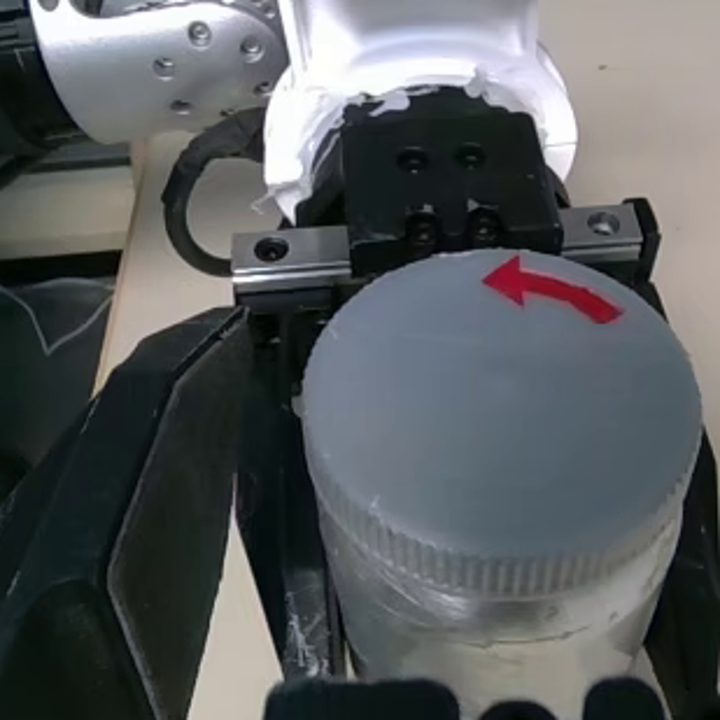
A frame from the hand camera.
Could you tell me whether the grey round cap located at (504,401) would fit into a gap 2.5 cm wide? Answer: No
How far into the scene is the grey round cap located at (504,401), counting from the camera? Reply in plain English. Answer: The grey round cap located at (504,401) lies at roughly 12.0 cm from the camera.
